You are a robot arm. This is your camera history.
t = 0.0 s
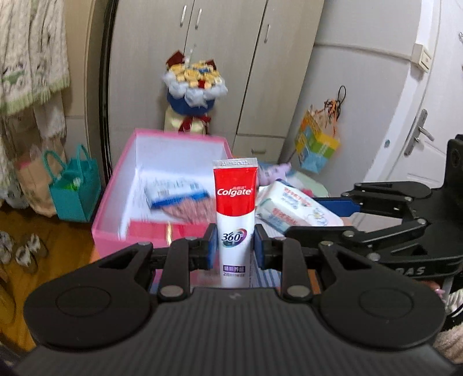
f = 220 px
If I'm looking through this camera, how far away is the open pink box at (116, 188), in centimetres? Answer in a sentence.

That's 31.0 cm.

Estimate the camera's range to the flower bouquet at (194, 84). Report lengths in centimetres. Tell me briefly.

74.7 cm.

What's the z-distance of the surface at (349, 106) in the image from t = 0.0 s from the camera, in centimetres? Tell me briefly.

Maybe 85.6 cm.

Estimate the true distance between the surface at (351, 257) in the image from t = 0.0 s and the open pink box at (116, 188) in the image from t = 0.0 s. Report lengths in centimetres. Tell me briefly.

approx 33.3 cm

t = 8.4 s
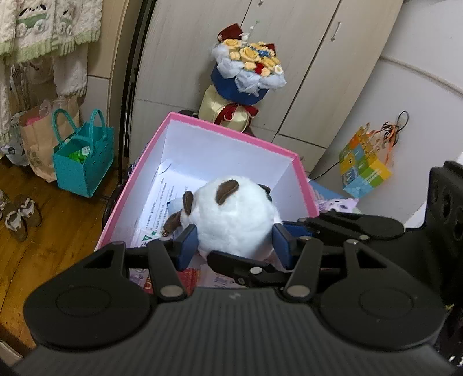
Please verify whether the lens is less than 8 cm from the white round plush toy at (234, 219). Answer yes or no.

no

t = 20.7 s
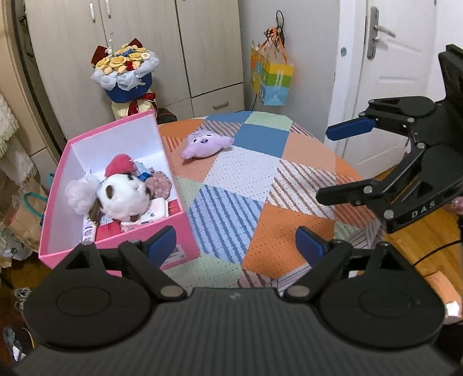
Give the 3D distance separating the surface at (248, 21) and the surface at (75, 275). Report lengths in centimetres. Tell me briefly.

Around 127.6 cm.

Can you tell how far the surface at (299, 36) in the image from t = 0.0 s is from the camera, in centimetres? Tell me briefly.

Somewhere near 97.9 cm.

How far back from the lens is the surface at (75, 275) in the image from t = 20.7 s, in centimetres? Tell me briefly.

Roughly 5.6 cm from the viewpoint.

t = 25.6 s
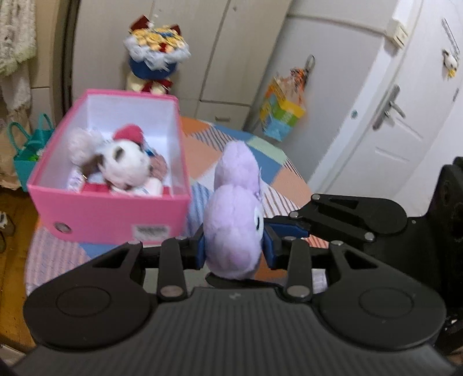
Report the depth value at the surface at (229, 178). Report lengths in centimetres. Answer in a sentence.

I'd say 14.0 cm.

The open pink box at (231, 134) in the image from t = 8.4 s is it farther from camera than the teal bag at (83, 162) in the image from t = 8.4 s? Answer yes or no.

no

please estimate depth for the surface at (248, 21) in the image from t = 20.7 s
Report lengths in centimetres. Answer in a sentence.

I'd estimate 95.8 cm.

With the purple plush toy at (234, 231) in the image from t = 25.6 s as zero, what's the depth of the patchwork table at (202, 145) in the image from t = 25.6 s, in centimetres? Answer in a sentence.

I'd say 41.3 cm.

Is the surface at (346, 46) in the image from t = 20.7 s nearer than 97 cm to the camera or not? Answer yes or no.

yes

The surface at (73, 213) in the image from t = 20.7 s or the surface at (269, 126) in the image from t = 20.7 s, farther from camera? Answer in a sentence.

The surface at (269, 126) in the image from t = 20.7 s is further.

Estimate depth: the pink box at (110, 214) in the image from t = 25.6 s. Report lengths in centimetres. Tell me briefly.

Estimated at 22.4 cm.

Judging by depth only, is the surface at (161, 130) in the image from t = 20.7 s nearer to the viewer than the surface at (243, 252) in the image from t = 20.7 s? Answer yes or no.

no

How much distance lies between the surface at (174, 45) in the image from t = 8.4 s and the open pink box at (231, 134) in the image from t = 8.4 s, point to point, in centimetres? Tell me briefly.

Best guess: 66.9 cm.

